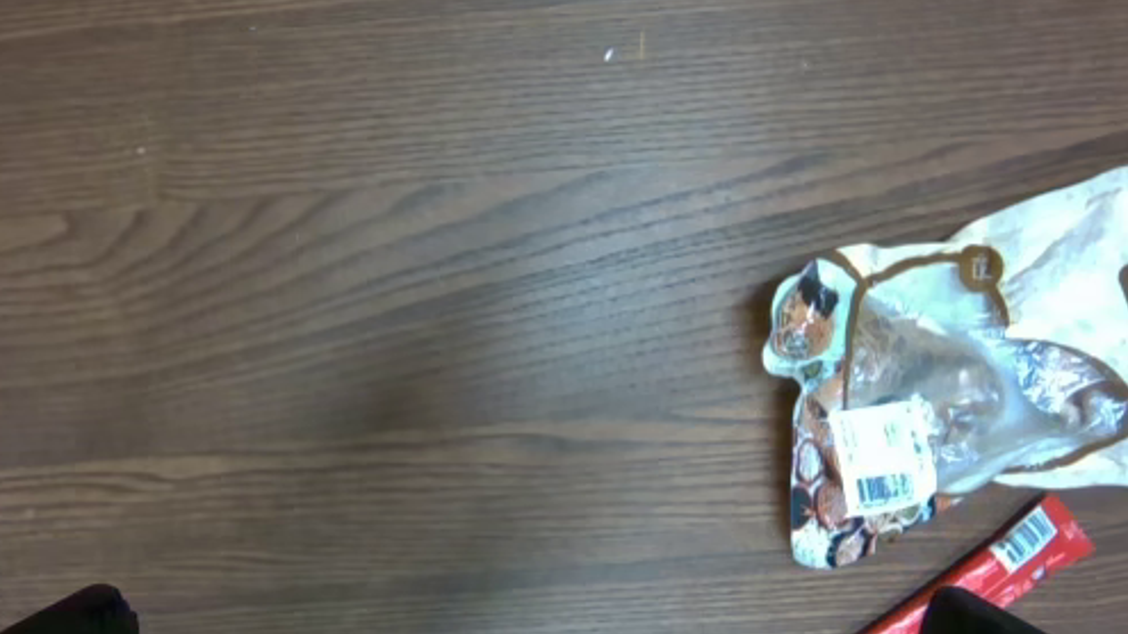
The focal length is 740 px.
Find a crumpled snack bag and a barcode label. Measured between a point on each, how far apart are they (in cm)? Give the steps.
Crumpled snack bag: pixel (969, 377), depth: about 34.2 cm
Barcode label: pixel (885, 457), depth: about 33.9 cm
Offset in the image plane: about 5.5 cm
Depth offset = 34.2 - 33.9 = 0.3 cm
Straight-line distance = sqrt(offset in the image plane^2 + depth offset^2) = sqrt(5.5^2 + 0.3^2) = 5.5 cm
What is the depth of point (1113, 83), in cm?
36.1
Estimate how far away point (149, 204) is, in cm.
36.3
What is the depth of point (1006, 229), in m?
0.348
